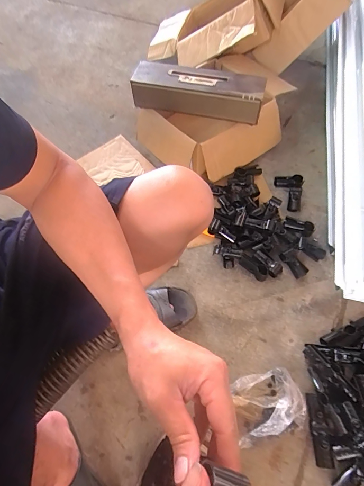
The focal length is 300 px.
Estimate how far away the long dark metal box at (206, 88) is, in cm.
86.4
